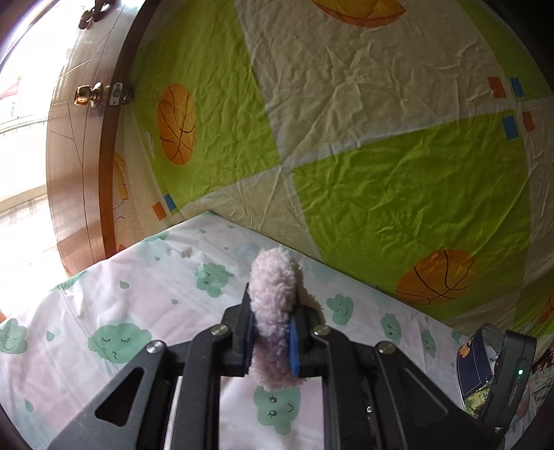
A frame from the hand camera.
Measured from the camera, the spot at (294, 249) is 37 centimetres away.
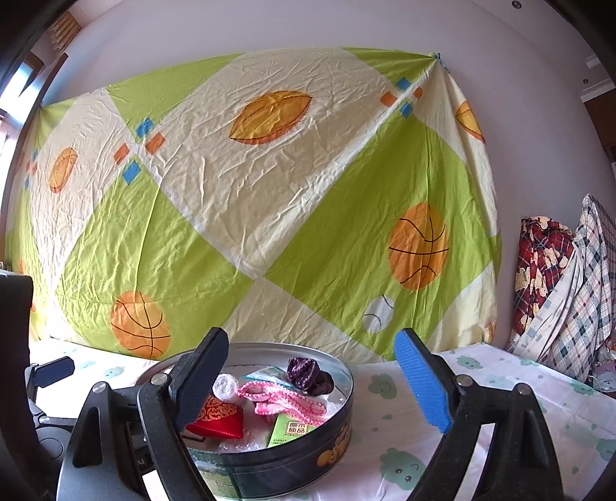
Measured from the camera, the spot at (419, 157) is 41 centimetres away.
